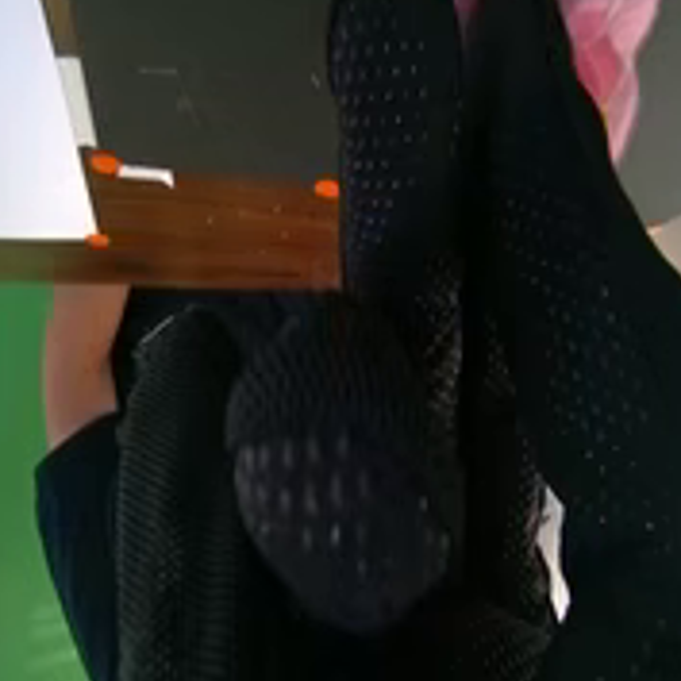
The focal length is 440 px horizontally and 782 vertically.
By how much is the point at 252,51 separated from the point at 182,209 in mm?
102

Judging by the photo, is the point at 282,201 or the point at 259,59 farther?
the point at 282,201

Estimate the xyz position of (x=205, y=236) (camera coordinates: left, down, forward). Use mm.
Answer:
(84, -36, 279)

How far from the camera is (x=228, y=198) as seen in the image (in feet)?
0.802

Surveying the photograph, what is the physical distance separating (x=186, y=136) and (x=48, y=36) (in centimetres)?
5.6

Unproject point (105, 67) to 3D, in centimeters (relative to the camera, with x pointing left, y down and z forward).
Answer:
(8.5, -5.6, 16.5)

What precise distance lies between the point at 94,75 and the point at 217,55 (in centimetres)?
4.6

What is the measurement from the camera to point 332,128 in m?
0.206

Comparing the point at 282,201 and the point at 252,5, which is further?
the point at 282,201

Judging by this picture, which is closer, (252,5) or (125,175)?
(252,5)

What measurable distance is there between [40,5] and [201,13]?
4.8 centimetres

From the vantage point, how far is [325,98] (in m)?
0.188

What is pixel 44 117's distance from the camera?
0.599 ft

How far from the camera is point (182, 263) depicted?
309 mm

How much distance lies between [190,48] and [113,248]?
5.84 inches

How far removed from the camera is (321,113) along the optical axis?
195 mm

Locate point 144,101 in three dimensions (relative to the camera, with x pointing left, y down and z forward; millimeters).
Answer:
(78, -54, 181)

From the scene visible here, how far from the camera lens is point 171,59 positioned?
0.539ft

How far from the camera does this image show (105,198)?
233 mm

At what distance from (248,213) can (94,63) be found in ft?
0.344

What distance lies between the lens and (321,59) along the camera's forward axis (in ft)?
0.561
